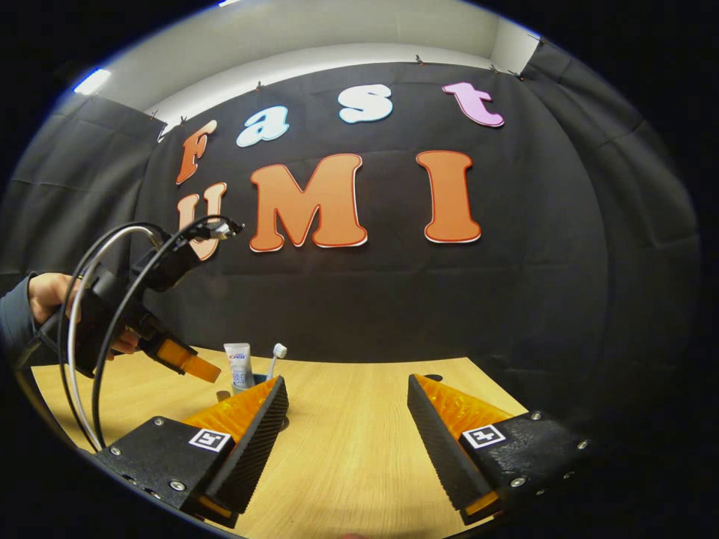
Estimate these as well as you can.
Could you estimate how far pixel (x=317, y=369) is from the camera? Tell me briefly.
Maybe 61.9 cm.

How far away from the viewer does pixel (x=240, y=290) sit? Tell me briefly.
About 72.6 cm from the camera.

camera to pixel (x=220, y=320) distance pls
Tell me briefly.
It's about 74.9 cm away.

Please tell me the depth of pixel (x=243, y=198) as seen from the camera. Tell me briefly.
About 70.7 cm.

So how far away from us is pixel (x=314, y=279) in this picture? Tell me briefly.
It's roughly 67.9 cm from the lens.

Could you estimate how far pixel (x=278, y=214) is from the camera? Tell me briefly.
It's about 68.3 cm away.

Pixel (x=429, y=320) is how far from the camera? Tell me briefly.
About 63.6 cm from the camera.

